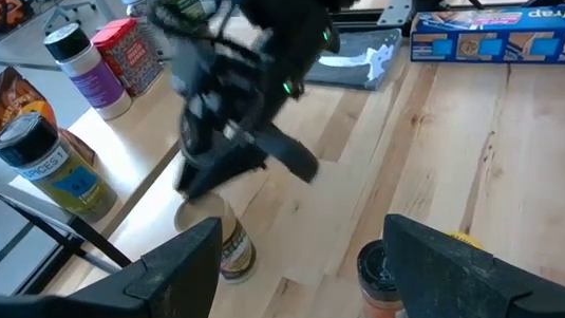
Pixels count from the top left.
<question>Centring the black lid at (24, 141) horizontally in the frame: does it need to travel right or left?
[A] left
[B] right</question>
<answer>[B] right</answer>
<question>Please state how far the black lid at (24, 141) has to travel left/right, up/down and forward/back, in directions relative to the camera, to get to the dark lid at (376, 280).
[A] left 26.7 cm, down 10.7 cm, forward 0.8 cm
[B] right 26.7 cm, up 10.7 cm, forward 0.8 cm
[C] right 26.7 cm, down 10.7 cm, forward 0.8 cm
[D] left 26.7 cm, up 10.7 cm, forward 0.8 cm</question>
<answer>[C] right 26.7 cm, down 10.7 cm, forward 0.8 cm</answer>
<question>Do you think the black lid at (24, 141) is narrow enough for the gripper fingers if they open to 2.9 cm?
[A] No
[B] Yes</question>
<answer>[A] No</answer>
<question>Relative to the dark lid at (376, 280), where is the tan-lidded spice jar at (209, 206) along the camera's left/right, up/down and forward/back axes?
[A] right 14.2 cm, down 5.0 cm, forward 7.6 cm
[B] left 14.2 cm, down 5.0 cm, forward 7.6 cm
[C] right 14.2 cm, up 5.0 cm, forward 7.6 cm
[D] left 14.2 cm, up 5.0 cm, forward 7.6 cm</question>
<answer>[D] left 14.2 cm, up 5.0 cm, forward 7.6 cm</answer>
